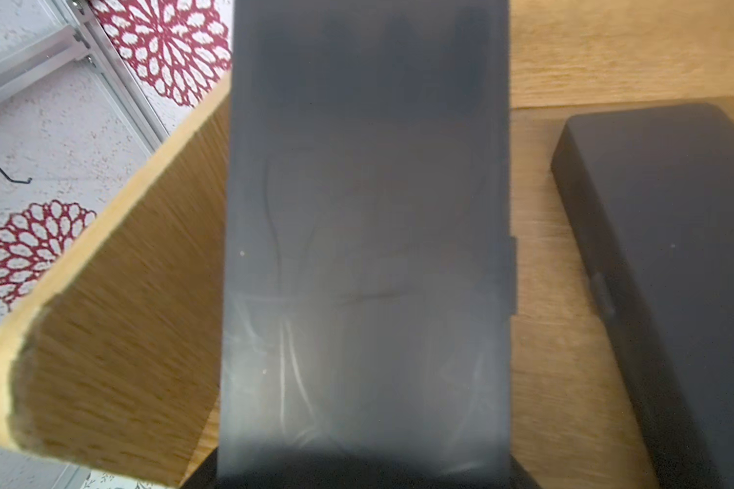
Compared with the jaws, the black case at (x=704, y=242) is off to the right.
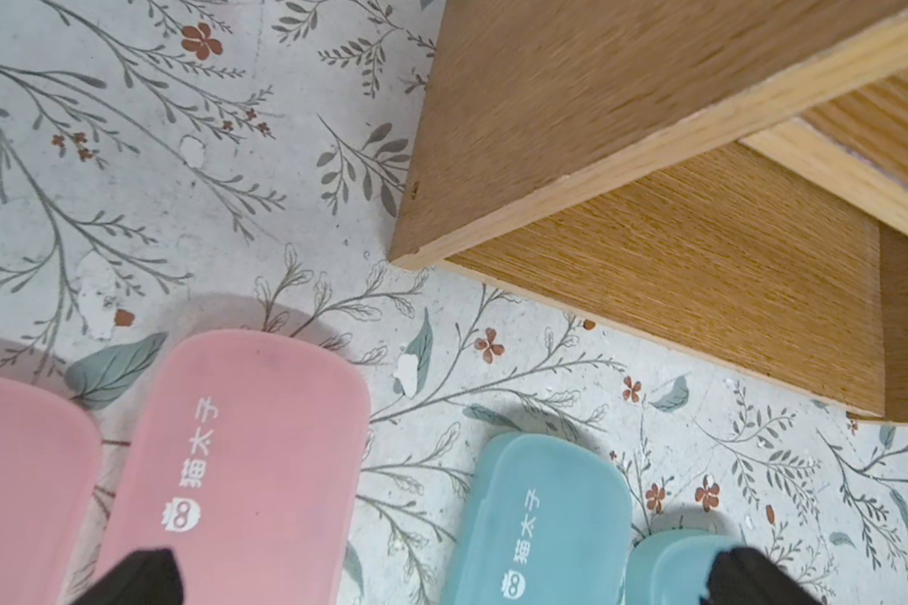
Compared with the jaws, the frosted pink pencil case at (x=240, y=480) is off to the left.
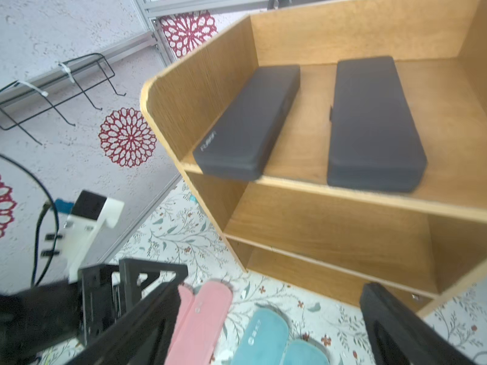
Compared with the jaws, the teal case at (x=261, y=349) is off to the left.
